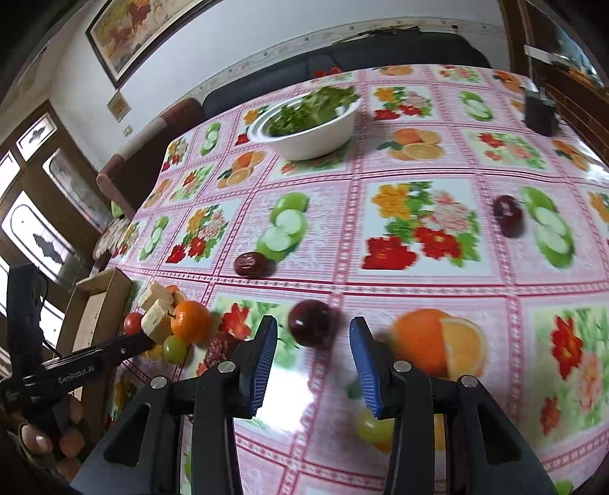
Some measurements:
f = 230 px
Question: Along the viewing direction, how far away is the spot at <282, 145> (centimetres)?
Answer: 23 centimetres

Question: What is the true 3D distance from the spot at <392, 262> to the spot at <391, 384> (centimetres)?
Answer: 10 centimetres

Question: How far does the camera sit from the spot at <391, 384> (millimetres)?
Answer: 71 millimetres

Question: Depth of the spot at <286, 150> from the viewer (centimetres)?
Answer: 25 centimetres

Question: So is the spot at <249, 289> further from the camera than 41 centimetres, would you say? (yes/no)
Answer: no

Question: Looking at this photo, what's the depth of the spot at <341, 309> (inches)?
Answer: 6 inches

